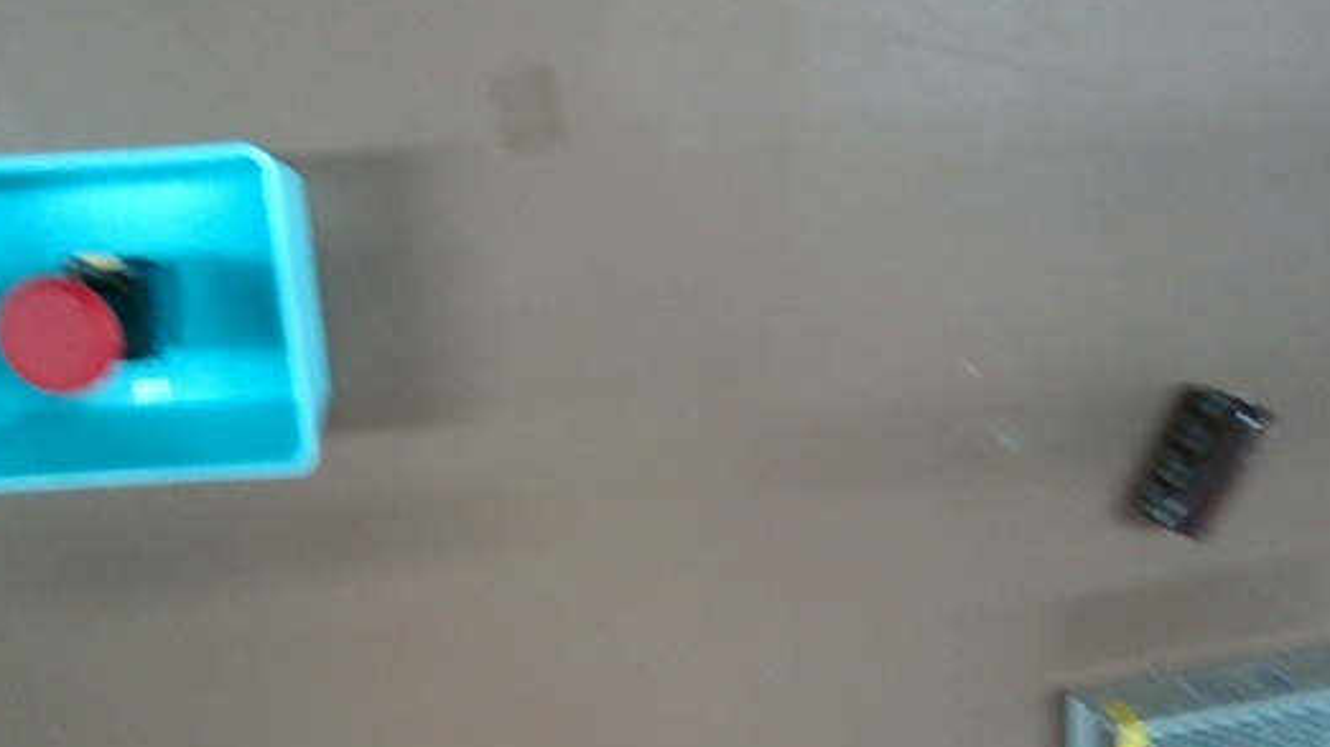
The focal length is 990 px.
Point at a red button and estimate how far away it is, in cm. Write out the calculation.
Pixel: (59, 337)
Edge pixels: (20, 283), (95, 383)
Span in the image = √((95 - 20)² + (383 - 283)²) = 125 px
Physical span ≈ 3.7 cm
Depth = focal length · physical span / span in the image = 990 · 3.7 / 125 = 29.3 cm
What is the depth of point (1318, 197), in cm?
39.6
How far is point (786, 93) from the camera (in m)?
0.372
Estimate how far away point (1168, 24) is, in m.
0.371
